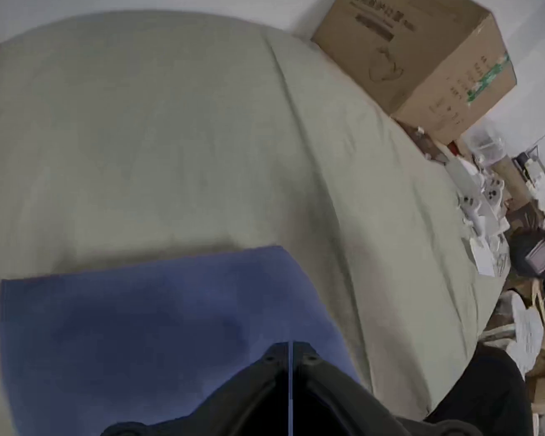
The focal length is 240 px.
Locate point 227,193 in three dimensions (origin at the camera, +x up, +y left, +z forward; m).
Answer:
(0.025, 0.043, 0.227)

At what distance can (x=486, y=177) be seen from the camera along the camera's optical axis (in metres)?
0.568

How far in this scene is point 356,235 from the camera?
26.4 centimetres

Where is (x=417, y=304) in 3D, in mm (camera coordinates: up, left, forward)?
(-106, -184, 246)

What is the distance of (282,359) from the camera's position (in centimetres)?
8.0

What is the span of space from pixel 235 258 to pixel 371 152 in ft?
1.155

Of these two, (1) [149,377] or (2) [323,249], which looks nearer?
(1) [149,377]

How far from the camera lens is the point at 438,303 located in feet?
0.869

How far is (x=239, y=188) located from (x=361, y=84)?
2.353 ft

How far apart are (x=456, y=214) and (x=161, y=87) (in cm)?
65.9

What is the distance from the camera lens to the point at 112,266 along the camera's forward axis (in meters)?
0.149

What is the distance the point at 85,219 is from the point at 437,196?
0.612 metres

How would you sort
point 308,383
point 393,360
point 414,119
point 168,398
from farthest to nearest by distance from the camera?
point 414,119 → point 393,360 → point 168,398 → point 308,383

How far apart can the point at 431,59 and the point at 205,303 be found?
2.559 ft

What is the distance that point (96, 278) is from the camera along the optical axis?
0.395ft

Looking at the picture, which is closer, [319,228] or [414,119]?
[319,228]

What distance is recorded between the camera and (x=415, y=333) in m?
0.220

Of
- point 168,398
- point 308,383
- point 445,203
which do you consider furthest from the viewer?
point 445,203

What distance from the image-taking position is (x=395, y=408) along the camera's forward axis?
15.9 cm

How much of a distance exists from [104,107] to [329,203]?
12.07 inches

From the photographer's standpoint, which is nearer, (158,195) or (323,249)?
(158,195)

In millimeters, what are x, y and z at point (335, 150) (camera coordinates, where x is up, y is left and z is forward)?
(107, -96, 352)

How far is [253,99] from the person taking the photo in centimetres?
34.3
